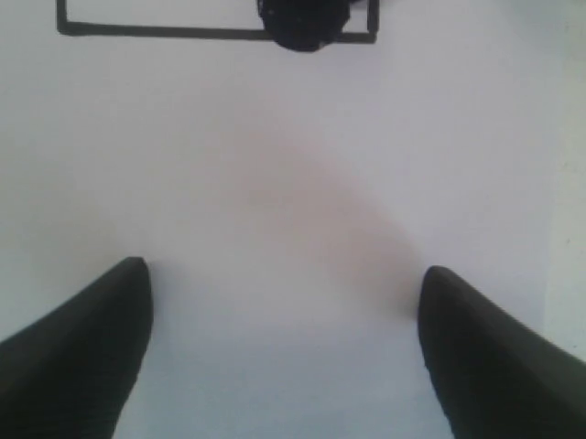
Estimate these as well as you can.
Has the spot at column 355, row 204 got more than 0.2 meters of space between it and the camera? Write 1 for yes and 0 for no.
0
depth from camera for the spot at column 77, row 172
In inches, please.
About 4.7 inches
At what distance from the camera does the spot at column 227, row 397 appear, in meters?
About 0.126 meters
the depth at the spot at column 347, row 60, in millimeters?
About 121 millimeters
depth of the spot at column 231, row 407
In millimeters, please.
About 126 millimeters
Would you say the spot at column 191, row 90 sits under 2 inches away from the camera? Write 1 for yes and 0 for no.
0
